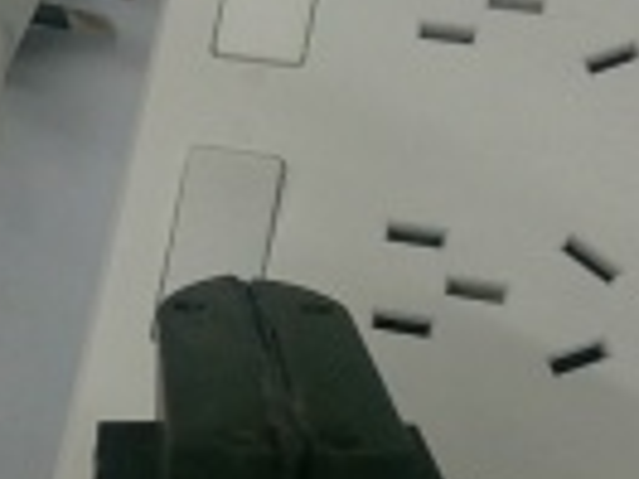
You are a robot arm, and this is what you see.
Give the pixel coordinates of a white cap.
I can't tell, because I don't see any white cap.
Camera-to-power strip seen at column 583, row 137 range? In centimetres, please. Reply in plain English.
15.3 cm.
